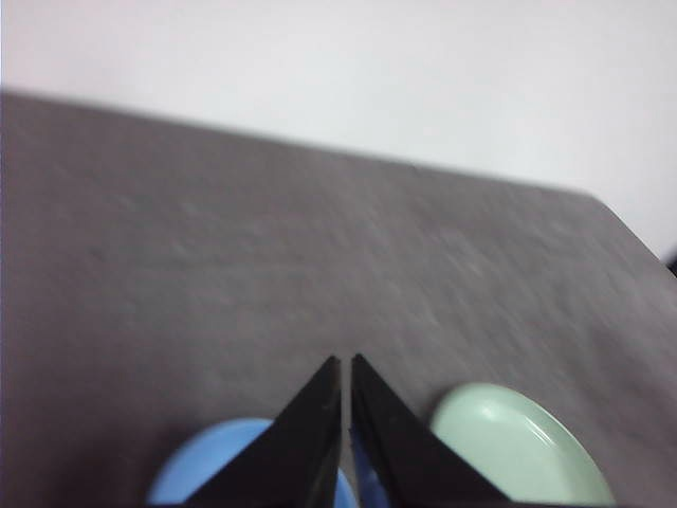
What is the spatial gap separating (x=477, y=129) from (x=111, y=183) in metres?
0.627

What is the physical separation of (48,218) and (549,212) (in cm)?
86.4

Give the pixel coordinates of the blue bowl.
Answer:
(202, 482)

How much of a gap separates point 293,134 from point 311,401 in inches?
28.10

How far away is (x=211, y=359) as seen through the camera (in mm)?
436

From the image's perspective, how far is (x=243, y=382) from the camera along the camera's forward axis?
432 millimetres

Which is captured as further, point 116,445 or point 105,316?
point 105,316

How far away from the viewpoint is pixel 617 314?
2.574ft

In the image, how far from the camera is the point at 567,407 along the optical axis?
0.580 meters

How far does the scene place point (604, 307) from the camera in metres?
0.786

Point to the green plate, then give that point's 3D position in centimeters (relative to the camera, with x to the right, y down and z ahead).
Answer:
[518, 450], at (17.6, 20.0, 49.3)

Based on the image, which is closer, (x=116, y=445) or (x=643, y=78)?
(x=116, y=445)

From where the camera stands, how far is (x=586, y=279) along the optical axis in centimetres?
82.7

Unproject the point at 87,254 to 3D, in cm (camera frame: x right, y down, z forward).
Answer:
(-24.9, 0.0, 46.4)

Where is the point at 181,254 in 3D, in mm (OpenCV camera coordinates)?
(-175, 0, 511)

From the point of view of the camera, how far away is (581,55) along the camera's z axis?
0.833 meters

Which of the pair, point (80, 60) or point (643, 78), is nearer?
point (80, 60)

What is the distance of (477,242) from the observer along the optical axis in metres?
0.774

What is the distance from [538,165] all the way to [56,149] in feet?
2.842
